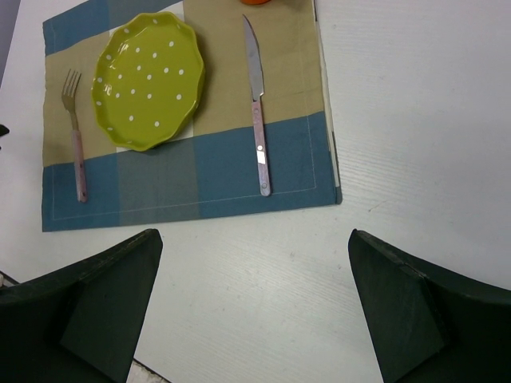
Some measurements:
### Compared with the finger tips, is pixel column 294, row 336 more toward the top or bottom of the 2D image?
bottom

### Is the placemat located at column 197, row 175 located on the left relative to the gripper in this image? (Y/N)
Y

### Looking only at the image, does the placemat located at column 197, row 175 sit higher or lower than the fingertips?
higher

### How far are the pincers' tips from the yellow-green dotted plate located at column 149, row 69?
approx. 0.382 meters

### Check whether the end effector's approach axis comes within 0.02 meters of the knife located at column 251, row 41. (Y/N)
N

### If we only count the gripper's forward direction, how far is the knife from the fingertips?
approx. 0.314 meters

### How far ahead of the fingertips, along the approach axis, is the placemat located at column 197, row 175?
approx. 0.200 meters

